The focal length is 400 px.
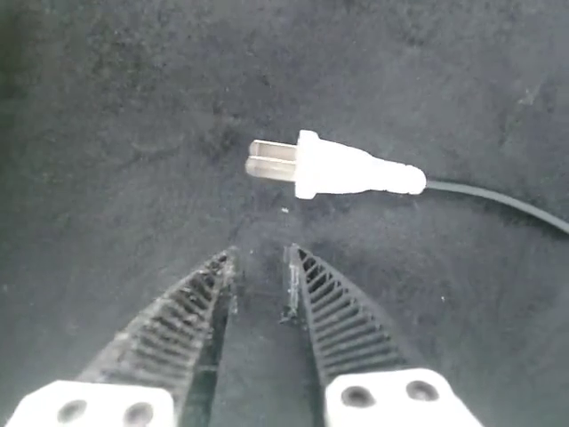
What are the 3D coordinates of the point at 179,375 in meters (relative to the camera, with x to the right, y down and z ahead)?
(-0.020, 0.033, 0.080)

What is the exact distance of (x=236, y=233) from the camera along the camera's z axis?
137 millimetres

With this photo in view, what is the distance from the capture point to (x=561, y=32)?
131 millimetres

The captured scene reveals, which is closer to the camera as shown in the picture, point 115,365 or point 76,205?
point 115,365

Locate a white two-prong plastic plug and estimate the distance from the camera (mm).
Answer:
(342, 170), 127 mm

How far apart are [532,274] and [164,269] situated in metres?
0.13

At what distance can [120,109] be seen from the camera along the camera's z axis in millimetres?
131

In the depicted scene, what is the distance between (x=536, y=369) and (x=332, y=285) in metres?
0.09

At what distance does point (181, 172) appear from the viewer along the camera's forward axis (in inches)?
5.28

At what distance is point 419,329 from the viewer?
5.60 inches

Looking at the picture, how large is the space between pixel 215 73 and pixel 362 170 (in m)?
0.06

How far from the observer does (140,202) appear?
0.444 feet

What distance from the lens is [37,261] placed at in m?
0.14

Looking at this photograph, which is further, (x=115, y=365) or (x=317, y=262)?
(x=317, y=262)

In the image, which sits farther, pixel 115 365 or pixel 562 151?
pixel 562 151

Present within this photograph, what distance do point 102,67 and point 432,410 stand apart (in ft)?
0.43

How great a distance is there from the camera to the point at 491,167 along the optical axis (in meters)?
0.14

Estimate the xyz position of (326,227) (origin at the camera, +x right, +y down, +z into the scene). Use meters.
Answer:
(0.016, 0.007, 0.137)
